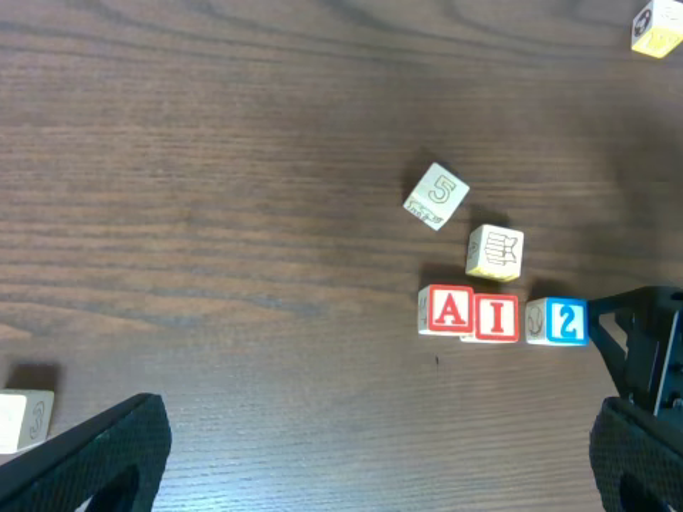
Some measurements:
| the point at (625, 20) depth from viewpoint | 38 cm |
| closest between the point at (444, 32) and the point at (209, 359) | the point at (209, 359) |
| camera range to the point at (118, 460) | 8 cm |
| the point at (512, 327) depth (from camera) | 29 cm |
| distance between the point at (507, 290) and the point at (625, 20) | 27 cm |
| depth at the point at (4, 81) | 33 cm |
